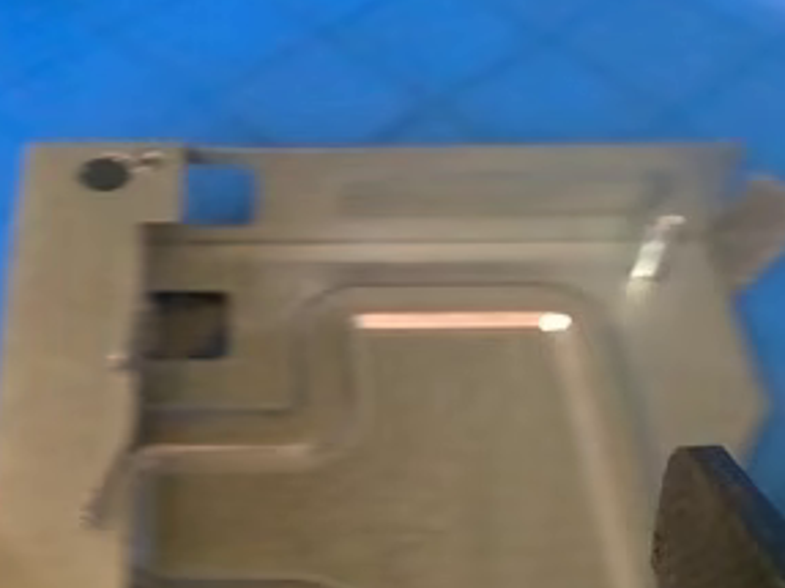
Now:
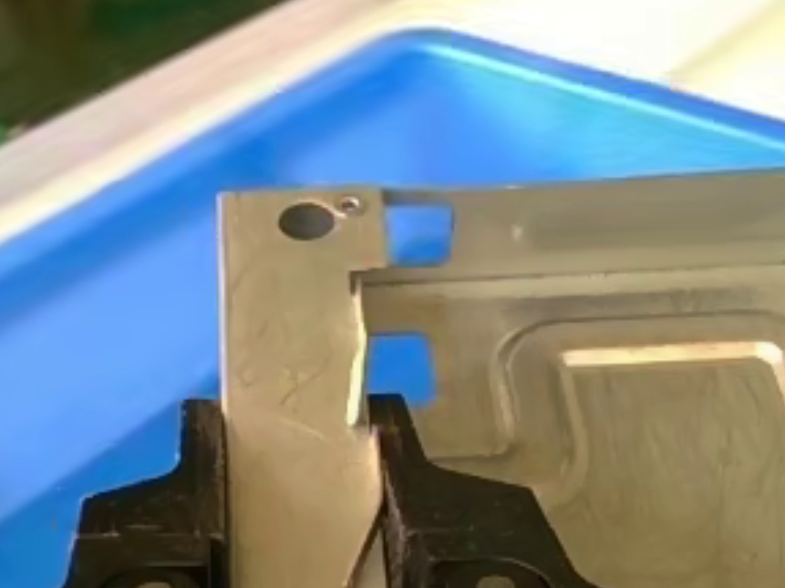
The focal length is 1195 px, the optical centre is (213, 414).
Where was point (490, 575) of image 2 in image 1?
on the gripper
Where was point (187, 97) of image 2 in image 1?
out of view
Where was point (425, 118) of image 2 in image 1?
out of view
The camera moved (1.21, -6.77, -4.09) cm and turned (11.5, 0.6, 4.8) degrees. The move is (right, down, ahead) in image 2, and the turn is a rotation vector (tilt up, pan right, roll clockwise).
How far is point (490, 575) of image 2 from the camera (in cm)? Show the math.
Match in image 1: it moves with the camera, so can't triangulate
Estimated depth ≈ 12.1 cm
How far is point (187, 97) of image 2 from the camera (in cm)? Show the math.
Match in image 1: out of view, so can't triangulate
Estimated depth ≈ 46.8 cm
